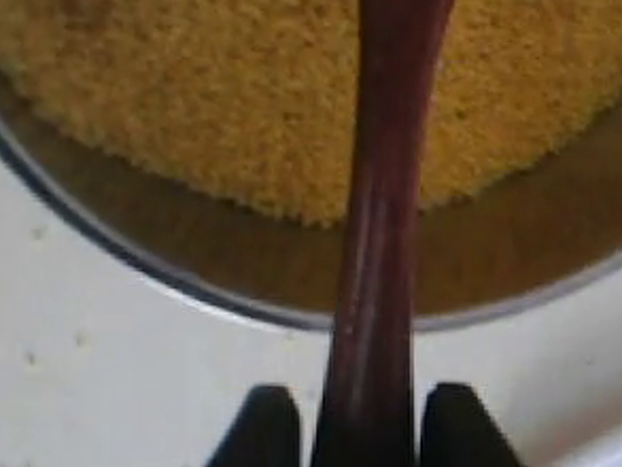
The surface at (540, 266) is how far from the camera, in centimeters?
15.6
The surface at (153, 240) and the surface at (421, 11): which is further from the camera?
surface at (153, 240)
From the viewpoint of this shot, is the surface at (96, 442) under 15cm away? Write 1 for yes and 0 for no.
0
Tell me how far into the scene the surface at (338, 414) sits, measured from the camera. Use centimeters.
10.3
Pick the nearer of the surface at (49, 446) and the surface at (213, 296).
surface at (213, 296)
